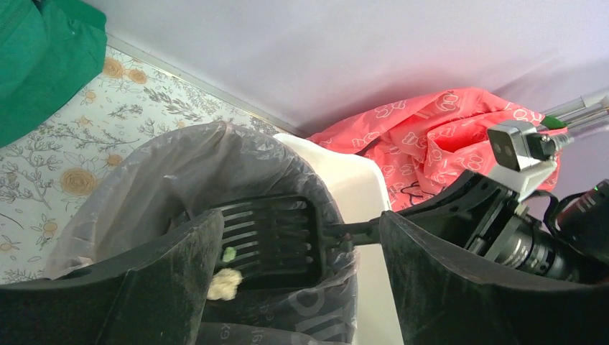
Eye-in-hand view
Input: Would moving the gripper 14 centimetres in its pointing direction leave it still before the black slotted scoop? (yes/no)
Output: No.
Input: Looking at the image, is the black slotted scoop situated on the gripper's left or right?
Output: left
